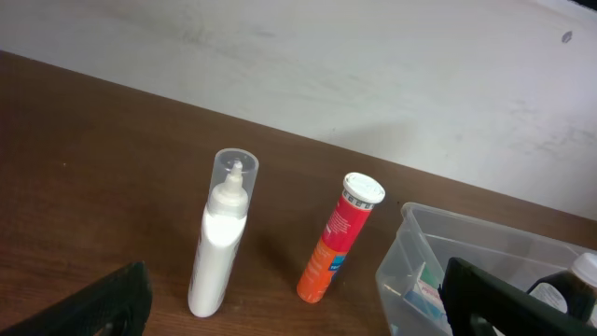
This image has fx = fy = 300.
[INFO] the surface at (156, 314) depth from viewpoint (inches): 9.4
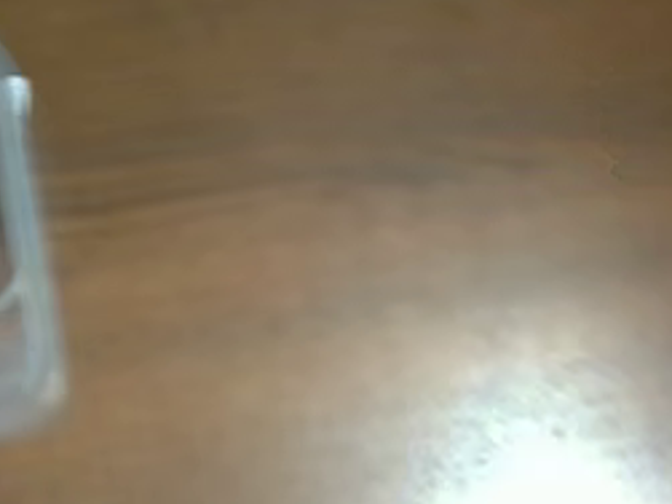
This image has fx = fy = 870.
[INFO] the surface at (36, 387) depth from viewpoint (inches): 14.8
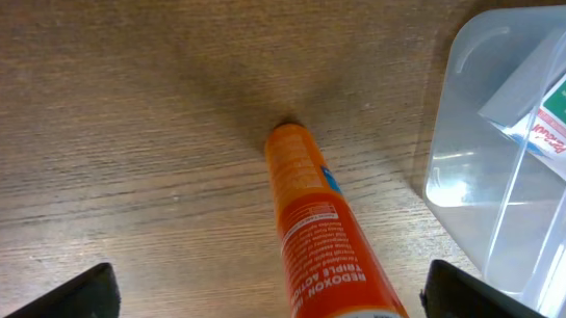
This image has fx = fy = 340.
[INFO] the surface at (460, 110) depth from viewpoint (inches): 7.4
